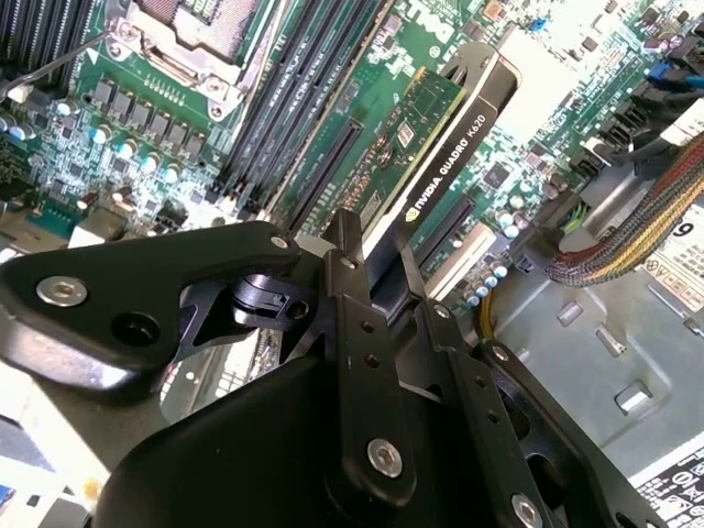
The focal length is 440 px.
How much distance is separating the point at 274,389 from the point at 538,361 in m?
0.20

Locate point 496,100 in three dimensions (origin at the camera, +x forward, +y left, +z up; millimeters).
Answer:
(121, -41, 45)

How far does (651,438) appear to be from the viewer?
0.17 metres

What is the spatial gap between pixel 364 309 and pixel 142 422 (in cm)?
5.0

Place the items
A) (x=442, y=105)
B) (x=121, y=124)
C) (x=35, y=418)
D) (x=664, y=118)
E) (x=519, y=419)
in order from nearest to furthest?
(x=35, y=418), (x=519, y=419), (x=442, y=105), (x=664, y=118), (x=121, y=124)

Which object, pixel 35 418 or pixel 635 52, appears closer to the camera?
pixel 35 418

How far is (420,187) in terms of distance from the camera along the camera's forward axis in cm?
12.8

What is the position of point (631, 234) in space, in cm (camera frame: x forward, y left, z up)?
(18.8, -12.3, 1.2)

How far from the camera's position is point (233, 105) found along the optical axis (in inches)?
9.15

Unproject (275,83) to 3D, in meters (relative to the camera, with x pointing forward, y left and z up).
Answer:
(0.226, 0.039, 0.094)

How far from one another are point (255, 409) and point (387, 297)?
8.0 centimetres

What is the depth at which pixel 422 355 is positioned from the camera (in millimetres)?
111

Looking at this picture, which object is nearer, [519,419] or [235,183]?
[519,419]

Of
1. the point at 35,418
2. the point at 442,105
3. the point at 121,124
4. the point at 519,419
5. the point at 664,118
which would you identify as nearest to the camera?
the point at 35,418

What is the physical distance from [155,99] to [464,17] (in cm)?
16.6

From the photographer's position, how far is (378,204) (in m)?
0.14

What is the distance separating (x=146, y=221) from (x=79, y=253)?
213 millimetres

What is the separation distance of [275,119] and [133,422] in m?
0.20

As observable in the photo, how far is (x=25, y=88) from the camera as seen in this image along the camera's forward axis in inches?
8.51

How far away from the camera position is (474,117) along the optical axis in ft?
0.40

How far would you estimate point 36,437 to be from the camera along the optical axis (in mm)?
61

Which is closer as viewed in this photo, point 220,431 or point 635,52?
point 220,431

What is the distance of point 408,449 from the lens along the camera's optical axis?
0.07 m
